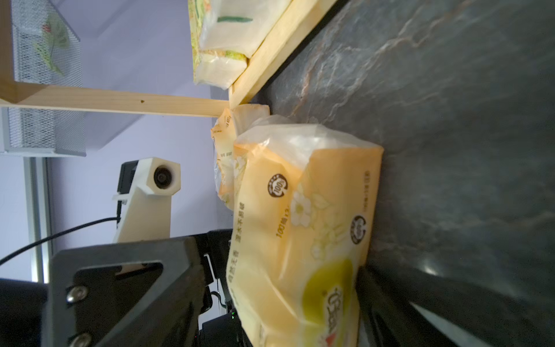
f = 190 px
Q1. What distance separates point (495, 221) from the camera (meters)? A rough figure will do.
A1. 0.06 m or so.

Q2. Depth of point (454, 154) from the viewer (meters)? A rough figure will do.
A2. 0.06 m.

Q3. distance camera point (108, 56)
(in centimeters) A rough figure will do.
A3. It's 50 cm away.

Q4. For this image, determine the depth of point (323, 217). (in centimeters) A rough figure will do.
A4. 8 cm, roughly.

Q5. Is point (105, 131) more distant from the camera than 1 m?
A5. no

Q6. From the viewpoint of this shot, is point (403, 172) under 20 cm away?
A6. yes

